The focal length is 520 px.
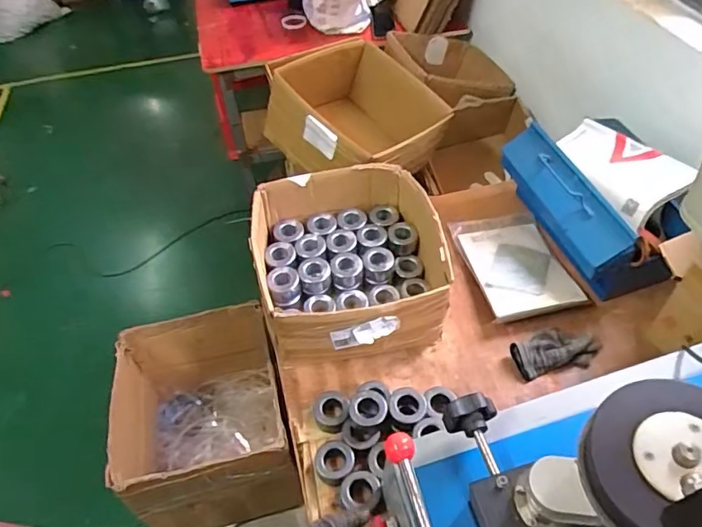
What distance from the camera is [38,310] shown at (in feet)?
6.29

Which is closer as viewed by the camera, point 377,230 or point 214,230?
point 377,230

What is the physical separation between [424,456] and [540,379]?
0.36 m

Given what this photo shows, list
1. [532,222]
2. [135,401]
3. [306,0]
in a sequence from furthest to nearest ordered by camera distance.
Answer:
1. [306,0]
2. [532,222]
3. [135,401]

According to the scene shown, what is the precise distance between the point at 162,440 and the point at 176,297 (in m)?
0.88

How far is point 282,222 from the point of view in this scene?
1068 millimetres

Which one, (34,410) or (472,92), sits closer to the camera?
(472,92)

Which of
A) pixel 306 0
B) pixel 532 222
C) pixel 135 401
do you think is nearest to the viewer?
pixel 135 401

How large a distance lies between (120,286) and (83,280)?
0.519 feet

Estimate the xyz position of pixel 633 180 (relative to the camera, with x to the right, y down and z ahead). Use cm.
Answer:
(51.3, -15.1, 94.3)

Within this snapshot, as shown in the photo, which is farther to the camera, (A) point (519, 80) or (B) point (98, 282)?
(B) point (98, 282)

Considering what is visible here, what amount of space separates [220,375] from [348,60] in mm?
825

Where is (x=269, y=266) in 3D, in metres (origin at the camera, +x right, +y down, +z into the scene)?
(-0.158, 0.006, 1.009)

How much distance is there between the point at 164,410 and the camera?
1161mm

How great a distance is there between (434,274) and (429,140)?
0.36 metres

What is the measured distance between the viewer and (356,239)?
1.05 metres

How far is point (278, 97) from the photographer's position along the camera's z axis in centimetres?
113.6

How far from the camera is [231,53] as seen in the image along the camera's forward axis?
174.2 cm

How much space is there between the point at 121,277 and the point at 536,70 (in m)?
1.63

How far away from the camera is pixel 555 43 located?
5.297ft

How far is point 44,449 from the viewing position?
1.75m

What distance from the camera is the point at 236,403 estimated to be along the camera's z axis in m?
1.17

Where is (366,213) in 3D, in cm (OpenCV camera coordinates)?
(3.2, -10.5, 109.2)
